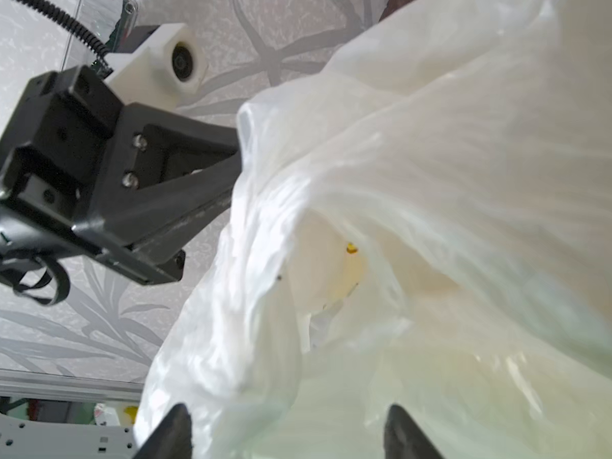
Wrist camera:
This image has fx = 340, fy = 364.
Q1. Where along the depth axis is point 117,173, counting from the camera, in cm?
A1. About 14.7 cm.

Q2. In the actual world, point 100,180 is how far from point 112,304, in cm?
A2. About 63.2 cm.

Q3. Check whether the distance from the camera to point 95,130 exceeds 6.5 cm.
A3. Yes.

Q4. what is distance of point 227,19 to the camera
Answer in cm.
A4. About 52.3 cm.

